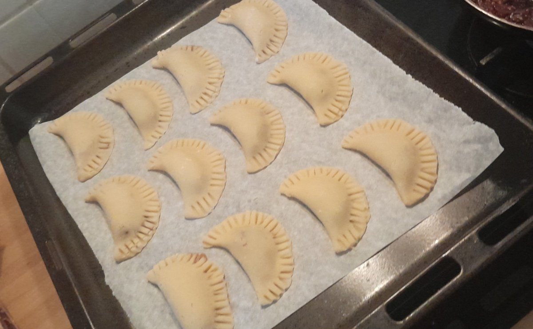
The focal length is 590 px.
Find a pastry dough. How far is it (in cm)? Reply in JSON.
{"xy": [399, 155], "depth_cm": 56.7}
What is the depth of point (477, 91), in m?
0.559
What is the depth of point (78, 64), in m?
0.684
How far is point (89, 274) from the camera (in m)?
0.584
